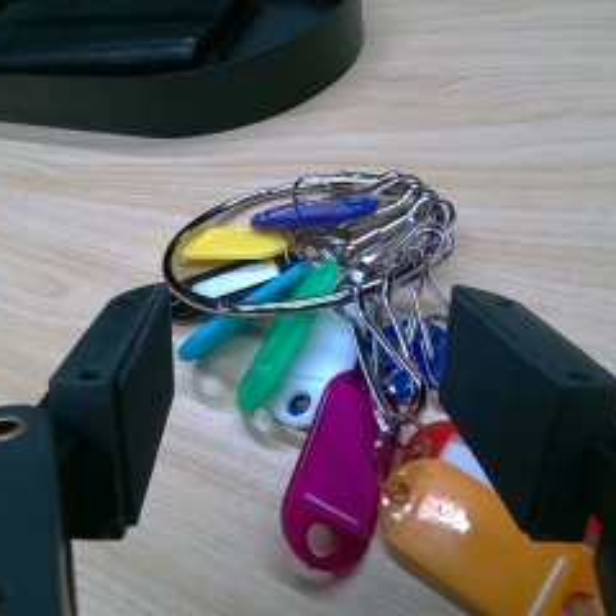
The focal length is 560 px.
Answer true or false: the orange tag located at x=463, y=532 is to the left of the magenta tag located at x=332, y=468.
false
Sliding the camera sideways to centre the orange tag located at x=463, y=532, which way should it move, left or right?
right
